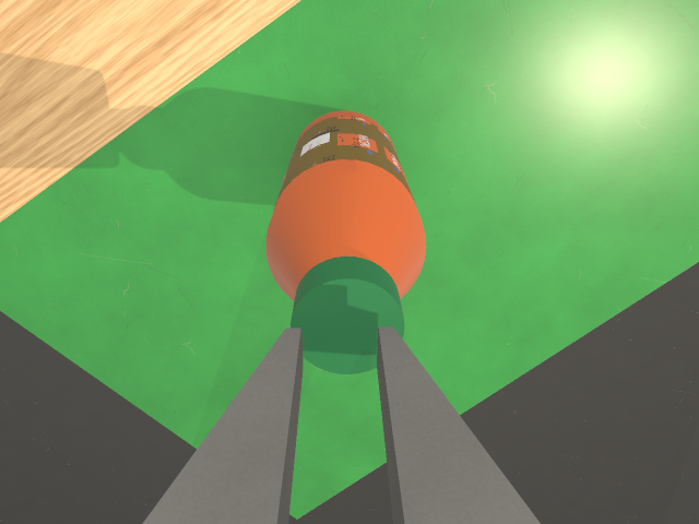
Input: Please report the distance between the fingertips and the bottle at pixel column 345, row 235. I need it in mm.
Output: roughly 34 mm
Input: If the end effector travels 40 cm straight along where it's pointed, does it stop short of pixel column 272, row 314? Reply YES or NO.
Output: NO
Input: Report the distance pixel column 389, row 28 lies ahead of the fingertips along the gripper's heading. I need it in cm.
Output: roughly 16.4 cm
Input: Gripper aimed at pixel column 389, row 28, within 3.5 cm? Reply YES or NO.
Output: NO
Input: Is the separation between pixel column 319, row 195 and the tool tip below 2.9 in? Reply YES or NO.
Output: YES
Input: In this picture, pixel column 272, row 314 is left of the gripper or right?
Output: left
